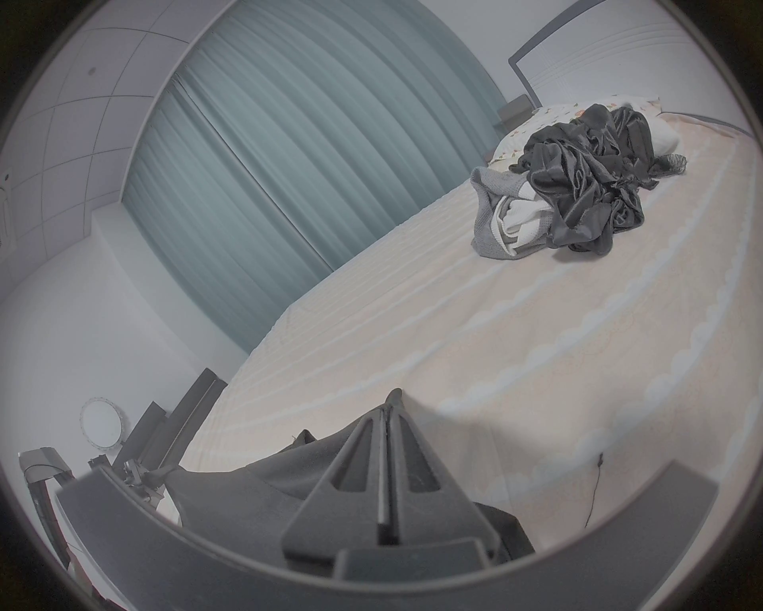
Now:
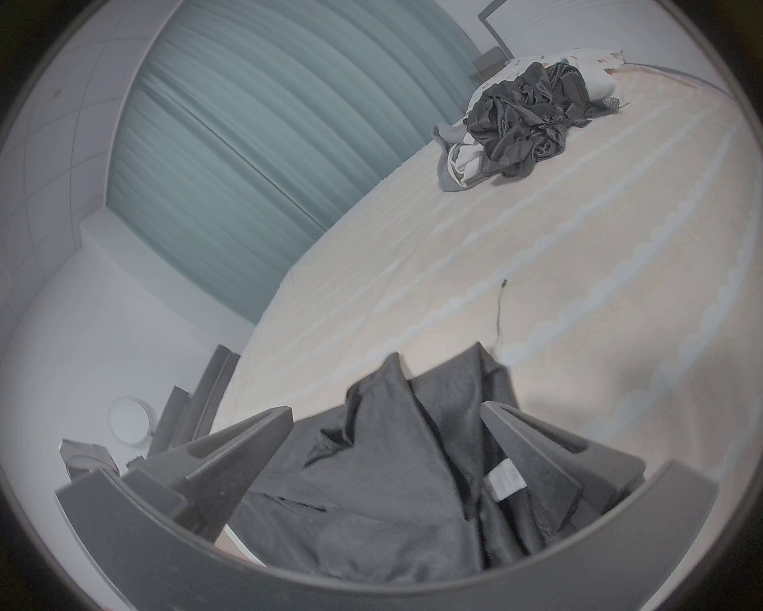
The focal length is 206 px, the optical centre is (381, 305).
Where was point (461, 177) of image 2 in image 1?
[512, 242]
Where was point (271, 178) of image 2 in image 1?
[283, 208]
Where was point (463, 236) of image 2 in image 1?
[524, 346]
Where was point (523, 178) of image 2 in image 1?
[601, 257]
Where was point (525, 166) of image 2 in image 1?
[604, 240]
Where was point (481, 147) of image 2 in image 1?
[545, 205]
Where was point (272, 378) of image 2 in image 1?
[238, 454]
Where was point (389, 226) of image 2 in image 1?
[404, 290]
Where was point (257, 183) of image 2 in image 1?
[269, 212]
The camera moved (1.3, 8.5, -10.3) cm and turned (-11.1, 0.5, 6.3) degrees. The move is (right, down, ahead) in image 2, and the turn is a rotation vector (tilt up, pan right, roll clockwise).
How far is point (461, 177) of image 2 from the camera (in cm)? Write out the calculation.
Same point in image 1: (512, 242)
Lens distortion: too large to triangulate
Depth ≈ 32.3 cm
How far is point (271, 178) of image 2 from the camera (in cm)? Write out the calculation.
Same point in image 1: (283, 208)
Lens distortion: too large to triangulate
Depth ≈ 131.2 cm
